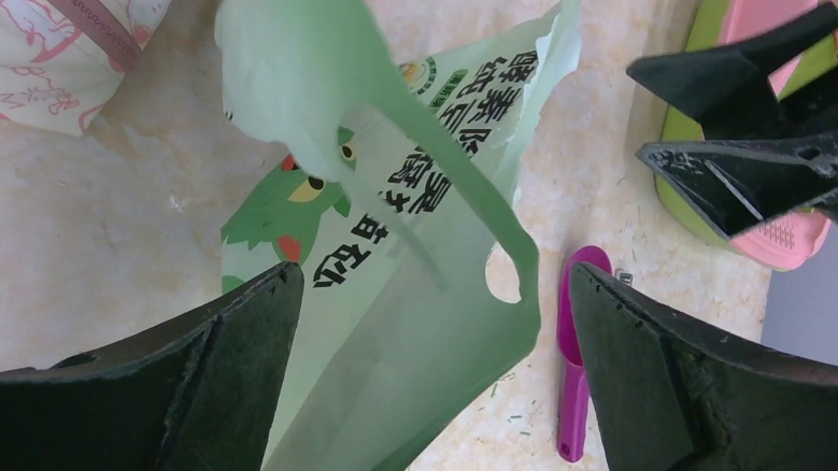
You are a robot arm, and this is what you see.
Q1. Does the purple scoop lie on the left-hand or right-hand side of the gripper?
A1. Right

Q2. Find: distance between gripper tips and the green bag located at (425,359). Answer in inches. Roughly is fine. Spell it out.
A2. One inch

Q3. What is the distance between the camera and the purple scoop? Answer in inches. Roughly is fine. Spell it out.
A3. Nineteen inches

